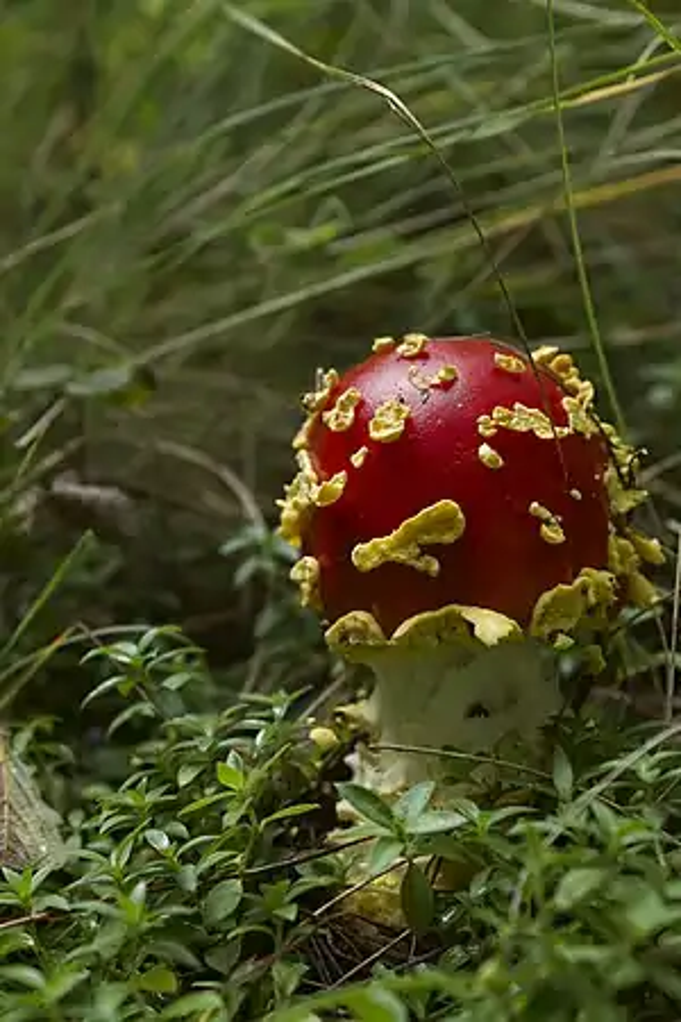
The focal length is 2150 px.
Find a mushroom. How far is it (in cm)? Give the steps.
Position in the image: (461, 539)
Opposite edges: (439, 775), (466, 339)
Size in pixels = √((466 − 439)² + (775 − 339)²) = 437 px
Real size ≈ 8.1 cm
Distance = focal length × real size / size in pixels = 2150 × 8.1 / 437 = 39.9 cm
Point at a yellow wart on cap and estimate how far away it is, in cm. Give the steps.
Position in the image: (414, 539)
Opposite edges: (355, 566), (464, 516)
Size in pixels = √((464 − 355)² + (566 − 516)²) = 120 px
Real size ≈ 2.2 cm
Distance = focal length × real size / size in pixels = 2150 × 2.2 / 120 = 39.4 cm
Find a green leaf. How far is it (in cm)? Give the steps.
Position in the image: (416, 900)
Opposite edges: (412, 864), (421, 932)
Size in pixels = √((421 − 412)² + (932 − 864)²) = 69 px
Real size ≈ 1.1 cm
Distance = focal length × real size / size in pixels = 2150 × 1.1 / 69 = 34.3 cm
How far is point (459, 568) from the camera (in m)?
0.395
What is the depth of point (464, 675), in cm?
41.1
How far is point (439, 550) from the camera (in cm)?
39.5
